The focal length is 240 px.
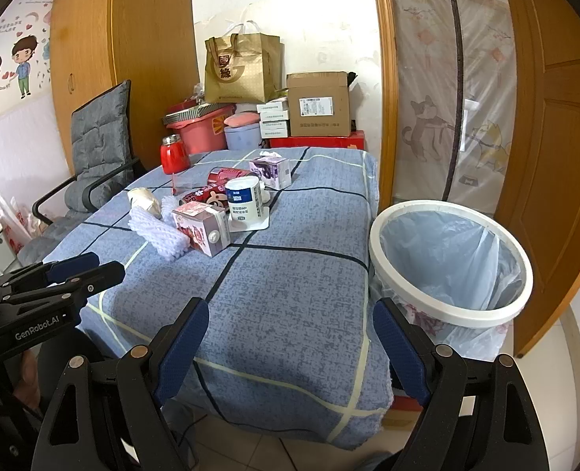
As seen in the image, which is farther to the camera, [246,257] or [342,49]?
[342,49]

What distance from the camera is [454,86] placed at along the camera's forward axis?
0.896 m

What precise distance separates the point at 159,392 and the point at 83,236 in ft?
1.660

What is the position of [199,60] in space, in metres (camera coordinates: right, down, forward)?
(-0.490, -0.961, 1.010)

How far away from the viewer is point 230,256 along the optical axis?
0.930ft

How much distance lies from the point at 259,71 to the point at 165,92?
1.545 feet

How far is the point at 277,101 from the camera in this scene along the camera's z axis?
86.7 centimetres

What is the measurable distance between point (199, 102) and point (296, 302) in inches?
43.87

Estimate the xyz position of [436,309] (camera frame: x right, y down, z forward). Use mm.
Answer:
(137, 68, 190)

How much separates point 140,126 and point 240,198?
858 mm

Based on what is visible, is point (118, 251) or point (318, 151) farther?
point (318, 151)

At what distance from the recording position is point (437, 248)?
0.361 meters

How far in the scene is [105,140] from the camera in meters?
0.605

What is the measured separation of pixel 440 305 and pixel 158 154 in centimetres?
113.8

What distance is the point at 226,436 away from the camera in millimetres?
454

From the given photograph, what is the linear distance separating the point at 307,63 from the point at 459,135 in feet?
2.992

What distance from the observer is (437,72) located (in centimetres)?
89.4

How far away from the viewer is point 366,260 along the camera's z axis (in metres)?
0.273

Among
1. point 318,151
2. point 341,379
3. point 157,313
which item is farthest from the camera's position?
point 318,151

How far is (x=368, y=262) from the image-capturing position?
277mm

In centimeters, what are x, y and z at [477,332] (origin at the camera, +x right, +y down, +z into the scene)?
(19.5, 10.0, 18.2)

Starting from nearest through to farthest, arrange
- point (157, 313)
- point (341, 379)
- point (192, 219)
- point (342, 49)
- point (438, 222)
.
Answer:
1. point (341, 379)
2. point (157, 313)
3. point (192, 219)
4. point (438, 222)
5. point (342, 49)

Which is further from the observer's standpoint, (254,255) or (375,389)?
(254,255)
